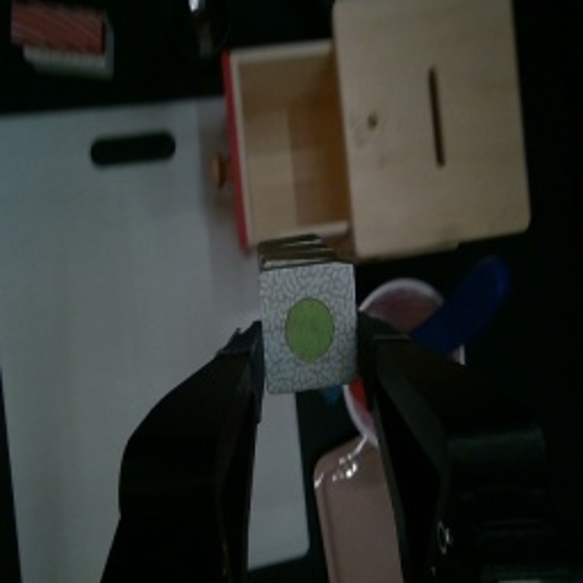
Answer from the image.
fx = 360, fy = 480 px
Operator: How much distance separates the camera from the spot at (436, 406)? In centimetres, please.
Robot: 8.0 centimetres
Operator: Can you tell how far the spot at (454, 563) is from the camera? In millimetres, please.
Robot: 73 millimetres
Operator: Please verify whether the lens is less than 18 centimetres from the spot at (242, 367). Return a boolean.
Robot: true
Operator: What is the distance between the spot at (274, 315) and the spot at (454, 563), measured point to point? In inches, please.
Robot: 3.1 inches
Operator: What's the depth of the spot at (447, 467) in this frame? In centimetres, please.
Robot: 7.3 centimetres
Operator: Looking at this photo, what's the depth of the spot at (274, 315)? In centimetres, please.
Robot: 13.1 centimetres
